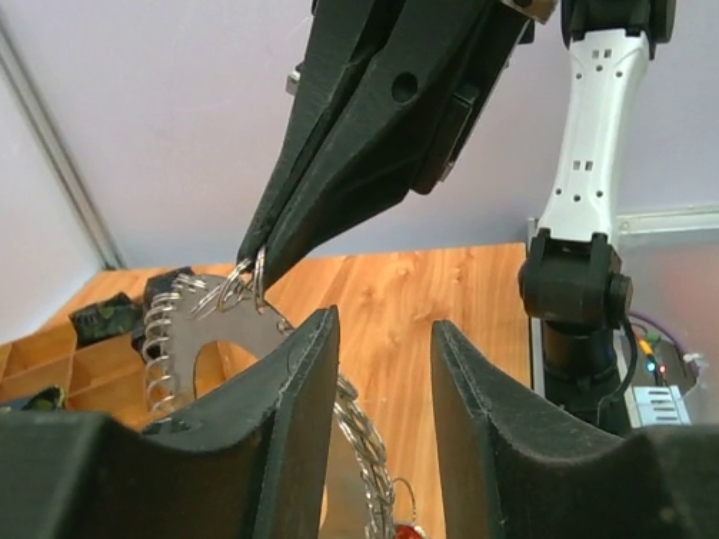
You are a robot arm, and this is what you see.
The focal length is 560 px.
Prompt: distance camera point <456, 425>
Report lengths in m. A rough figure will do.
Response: 0.09 metres

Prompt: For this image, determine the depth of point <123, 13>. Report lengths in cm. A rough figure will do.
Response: 77 centimetres

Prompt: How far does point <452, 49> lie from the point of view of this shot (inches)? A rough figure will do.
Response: 6 inches

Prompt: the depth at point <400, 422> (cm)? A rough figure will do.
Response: 54 centimetres

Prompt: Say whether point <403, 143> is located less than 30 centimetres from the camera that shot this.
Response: yes

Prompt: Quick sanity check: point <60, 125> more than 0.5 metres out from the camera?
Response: yes

